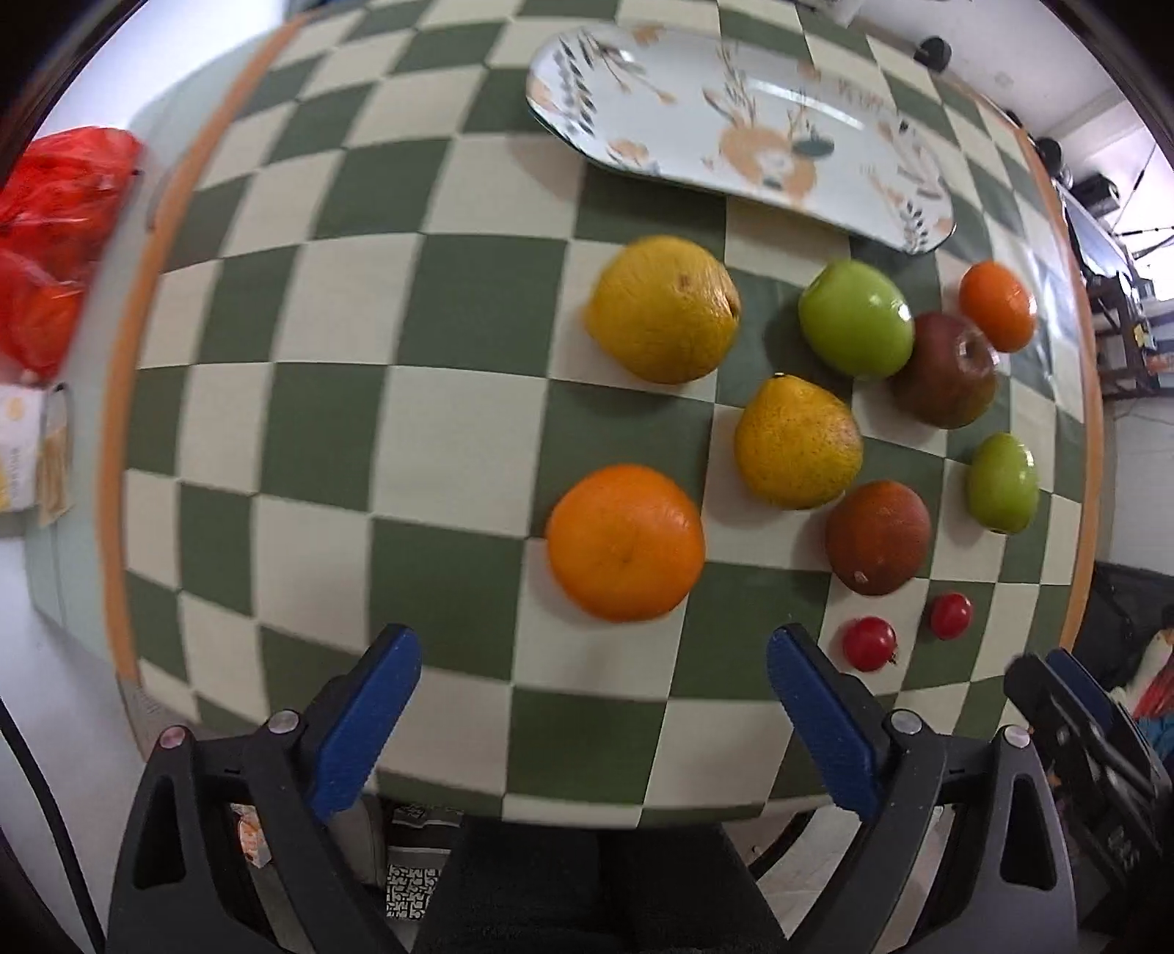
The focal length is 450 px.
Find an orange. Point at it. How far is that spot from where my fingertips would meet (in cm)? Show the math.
Where the fingertips would meet: at (590, 615), depth ≈ 13.1 cm
Orange: at (624, 541), depth ≈ 16.8 cm
Ahead = object depth − fingertip depth = 16.8 − 13.1 = 3.7 cm
Right of the fingertips ≈ 1.3 cm
Down from the fingertips ≈ -1.9 cm
Total distance = √(ahead² + right² + down²) = √(3.7² + 1.3² + (-1.9)²) = 4.4 cm
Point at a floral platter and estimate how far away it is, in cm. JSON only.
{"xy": [734, 132], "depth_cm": 18.9}
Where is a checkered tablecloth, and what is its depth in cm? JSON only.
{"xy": [330, 439], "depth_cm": 20.0}
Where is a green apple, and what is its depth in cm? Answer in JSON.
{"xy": [855, 318], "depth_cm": 15.6}
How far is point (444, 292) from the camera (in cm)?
19.8
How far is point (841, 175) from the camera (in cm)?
19.1
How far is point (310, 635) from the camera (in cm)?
20.4
